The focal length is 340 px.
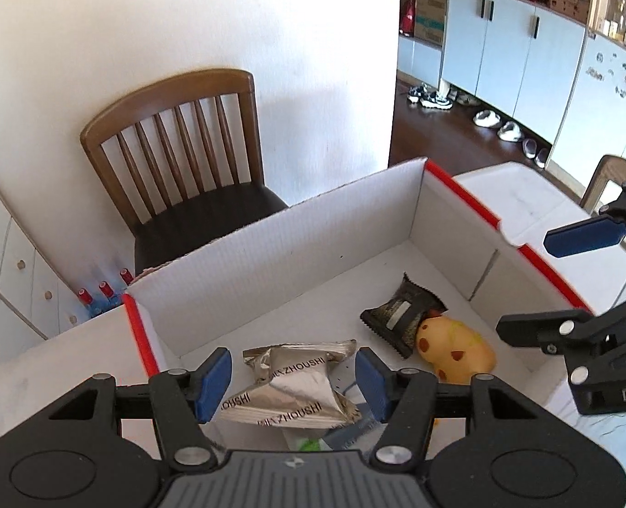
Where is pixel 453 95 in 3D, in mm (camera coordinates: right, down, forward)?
(1079, -1211, 2262)

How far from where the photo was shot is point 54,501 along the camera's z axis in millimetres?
34

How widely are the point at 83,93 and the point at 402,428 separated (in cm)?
89.9

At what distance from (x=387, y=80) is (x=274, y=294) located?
3.440 ft

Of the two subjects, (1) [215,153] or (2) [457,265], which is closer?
(2) [457,265]

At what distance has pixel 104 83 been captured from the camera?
0.638 metres

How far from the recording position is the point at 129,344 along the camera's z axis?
0.299 metres

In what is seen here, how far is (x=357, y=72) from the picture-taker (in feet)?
3.269

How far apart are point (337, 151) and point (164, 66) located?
0.677 m

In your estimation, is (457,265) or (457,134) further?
(457,134)

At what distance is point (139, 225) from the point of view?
34.96 inches

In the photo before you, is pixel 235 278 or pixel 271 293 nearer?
pixel 235 278

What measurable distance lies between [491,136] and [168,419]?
2493 mm

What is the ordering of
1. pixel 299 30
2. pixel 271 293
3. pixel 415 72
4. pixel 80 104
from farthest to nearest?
pixel 415 72 > pixel 299 30 > pixel 80 104 > pixel 271 293

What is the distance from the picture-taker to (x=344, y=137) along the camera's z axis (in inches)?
46.00

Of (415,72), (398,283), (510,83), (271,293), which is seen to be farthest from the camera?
(415,72)

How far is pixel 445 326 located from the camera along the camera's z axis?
26.1 centimetres

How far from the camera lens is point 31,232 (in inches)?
29.26

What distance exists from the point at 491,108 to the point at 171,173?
2.177 meters

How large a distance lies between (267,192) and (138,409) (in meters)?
0.906

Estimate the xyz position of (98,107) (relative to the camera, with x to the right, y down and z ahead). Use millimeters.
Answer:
(-519, -372, 667)

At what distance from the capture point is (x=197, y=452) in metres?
0.057

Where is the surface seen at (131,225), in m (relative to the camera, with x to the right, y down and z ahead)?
(-0.509, -0.085, 0.868)
